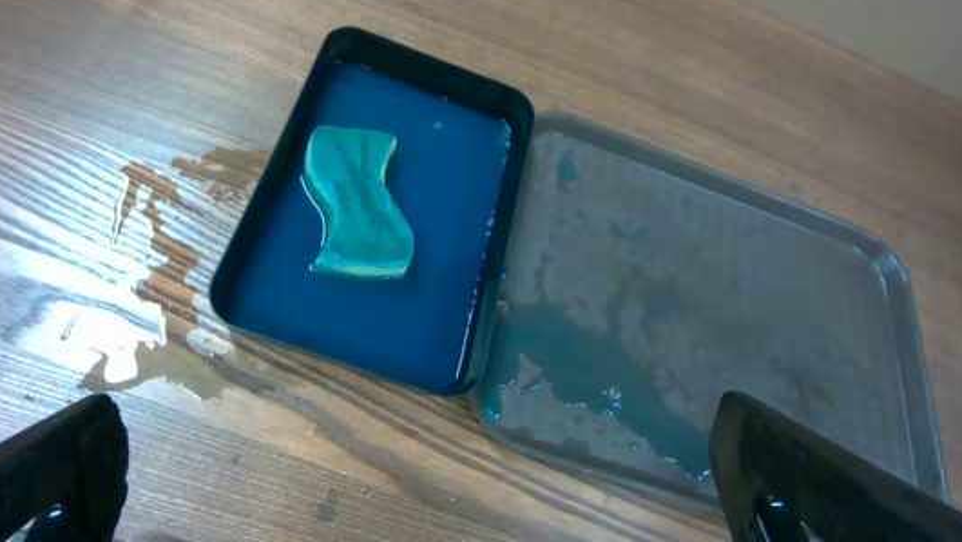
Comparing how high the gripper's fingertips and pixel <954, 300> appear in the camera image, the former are lower.
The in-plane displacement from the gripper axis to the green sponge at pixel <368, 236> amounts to 1.4 in left and 4.9 in down.
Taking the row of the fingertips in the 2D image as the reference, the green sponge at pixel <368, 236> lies above it.
